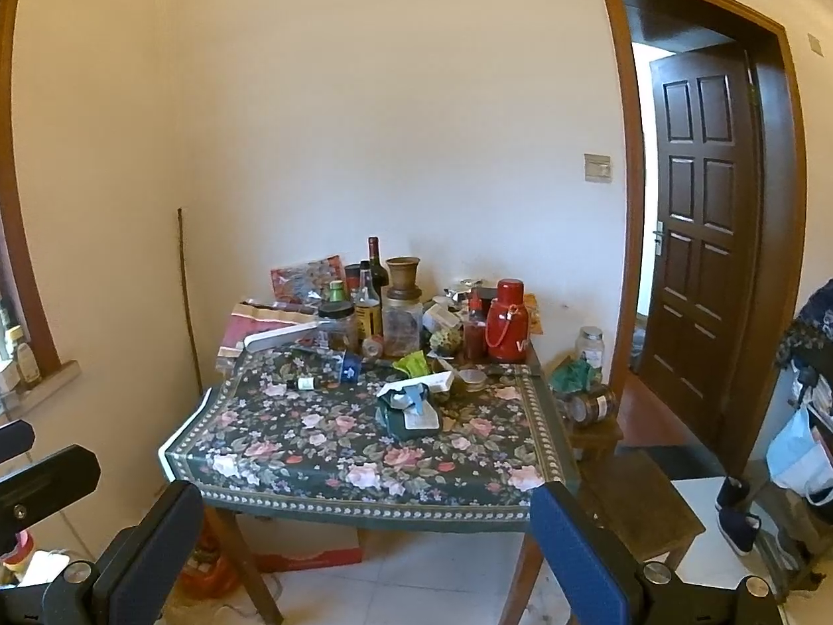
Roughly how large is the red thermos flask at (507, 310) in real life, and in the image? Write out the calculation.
Actual span ≈ 19.4 cm
Endpoints: (507, 278), (507, 363)
Apparent span = 363 − 278 = 85 px
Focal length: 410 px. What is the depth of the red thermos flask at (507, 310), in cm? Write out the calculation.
Distance from the camera = focal length × actual span / apparent span = 410 × 19.4 / 85 = 93.6 cm
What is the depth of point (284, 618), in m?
1.089
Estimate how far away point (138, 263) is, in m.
1.139
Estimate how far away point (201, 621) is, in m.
1.051
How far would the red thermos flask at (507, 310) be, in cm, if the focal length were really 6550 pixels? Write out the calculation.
Distance from the camera = focal length × actual span / apparent span = 6550 × 19.4 / 85 = 1494.9 cm
